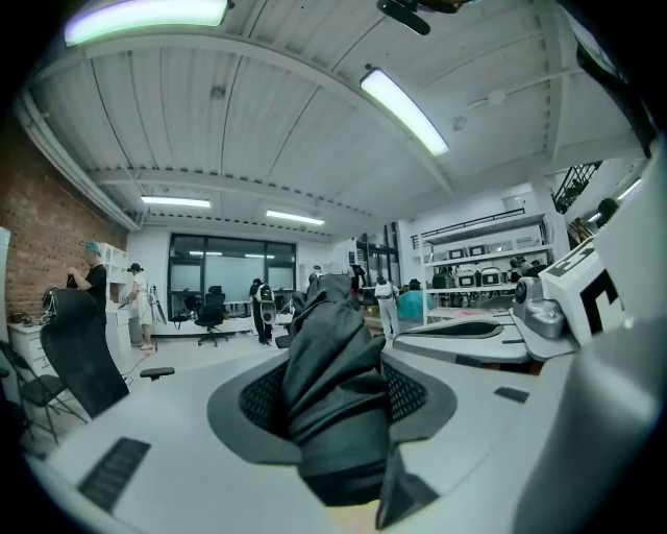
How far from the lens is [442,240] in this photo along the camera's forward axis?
248.5 cm

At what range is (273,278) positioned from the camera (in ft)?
14.917

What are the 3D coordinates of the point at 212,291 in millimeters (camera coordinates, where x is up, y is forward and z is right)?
(-520, 3140, -2830)

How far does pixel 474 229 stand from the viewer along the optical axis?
1.865 m

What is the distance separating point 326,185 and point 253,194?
128.1cm

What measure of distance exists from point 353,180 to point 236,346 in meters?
3.929

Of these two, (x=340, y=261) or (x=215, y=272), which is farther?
(x=340, y=261)

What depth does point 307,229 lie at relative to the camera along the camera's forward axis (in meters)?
4.835

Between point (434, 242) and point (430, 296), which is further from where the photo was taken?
point (430, 296)

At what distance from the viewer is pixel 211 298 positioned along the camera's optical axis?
286.4cm

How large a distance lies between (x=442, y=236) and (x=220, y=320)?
4.582 metres

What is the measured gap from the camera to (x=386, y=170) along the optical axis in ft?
7.377

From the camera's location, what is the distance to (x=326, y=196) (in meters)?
3.028

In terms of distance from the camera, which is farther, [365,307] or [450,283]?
[365,307]

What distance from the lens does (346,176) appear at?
243.4 centimetres

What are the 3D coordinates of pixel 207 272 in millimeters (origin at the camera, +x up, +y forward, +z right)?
(-90, 3471, -3257)

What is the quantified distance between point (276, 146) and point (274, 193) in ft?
3.040
